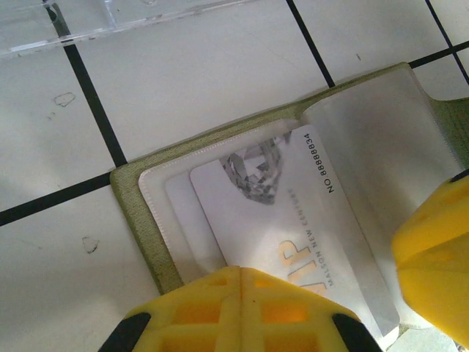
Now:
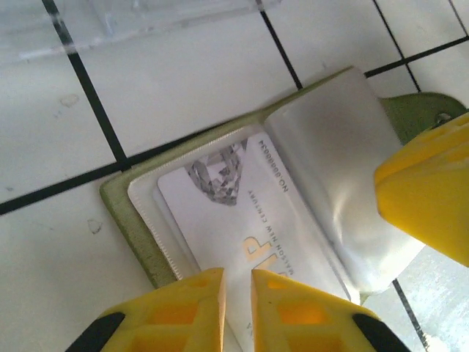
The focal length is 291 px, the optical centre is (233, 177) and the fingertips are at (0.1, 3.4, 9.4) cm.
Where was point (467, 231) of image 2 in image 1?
out of view
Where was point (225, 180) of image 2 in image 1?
[263, 176]
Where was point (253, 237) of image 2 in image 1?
[291, 241]
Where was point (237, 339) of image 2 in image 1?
out of view
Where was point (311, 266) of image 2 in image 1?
[353, 278]
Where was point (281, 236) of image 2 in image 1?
[322, 242]
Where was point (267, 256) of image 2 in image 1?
[305, 263]
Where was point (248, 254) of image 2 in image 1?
[283, 259]
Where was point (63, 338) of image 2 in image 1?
out of view
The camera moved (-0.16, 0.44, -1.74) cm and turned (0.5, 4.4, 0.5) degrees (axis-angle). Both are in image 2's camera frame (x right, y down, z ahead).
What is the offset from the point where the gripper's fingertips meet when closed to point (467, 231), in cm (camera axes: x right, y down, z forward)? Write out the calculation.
Match in image 1: out of view, so can't triangulate
Depth ≈ 8.1 cm
Right of the camera = (x - centre x) * depth / focal length = (467 - 233) * 8.1 / 291 = 6.5 cm
Down from the camera = (y - centre y) * depth / focal length = (231 - 177) * 8.1 / 291 = 1.5 cm
From the fingertips = (right, down, depth) - fingertips = (6.5, 1.5, 8.1) - (0.1, 3.4, 9.4) = (6.4, -1.9, -1.3) cm
Would closing now pinch that exact spot? no
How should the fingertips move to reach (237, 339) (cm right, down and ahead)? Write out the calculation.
Match in image 1: out of view, so can't triangulate
Depth ≈ 10.6 cm
Right of the camera = (x - centre x) * depth / focal length = (237 - 233) * 10.6 / 291 = 0.1 cm
Down from the camera = (y - centre y) * depth / focal length = (339 - 177) * 10.6 / 291 = 5.9 cm
From the fingertips = (right, down, depth) - fingertips = (0.1, 5.9, 10.6) - (0.1, 3.4, 9.4) = (0.0, 2.5, 1.2) cm
Would closing now pinch that exact spot? no
